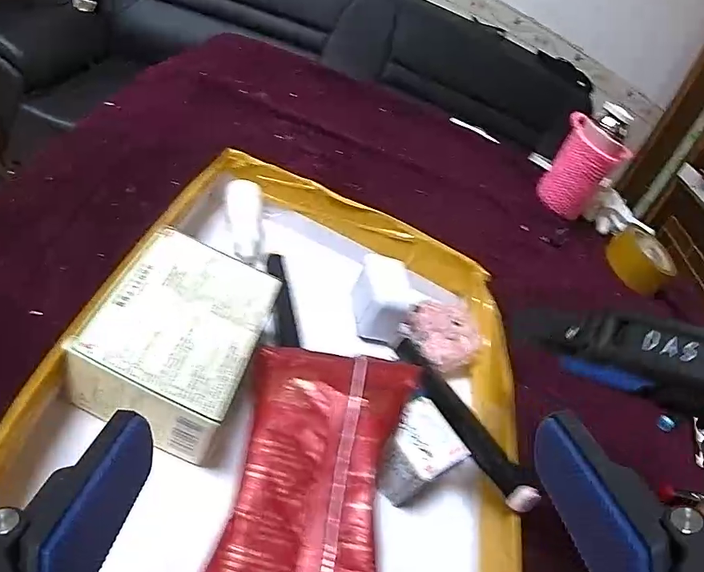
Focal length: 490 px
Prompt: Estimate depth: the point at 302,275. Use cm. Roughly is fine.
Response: I'd say 34cm.

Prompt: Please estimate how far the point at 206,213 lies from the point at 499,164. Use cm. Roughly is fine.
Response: I'd say 53cm.

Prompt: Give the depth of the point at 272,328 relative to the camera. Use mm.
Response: That's 290mm.

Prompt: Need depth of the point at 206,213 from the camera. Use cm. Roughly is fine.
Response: About 34cm.

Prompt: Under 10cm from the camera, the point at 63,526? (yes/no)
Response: yes

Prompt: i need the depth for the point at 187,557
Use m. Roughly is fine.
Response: 0.18m or so.

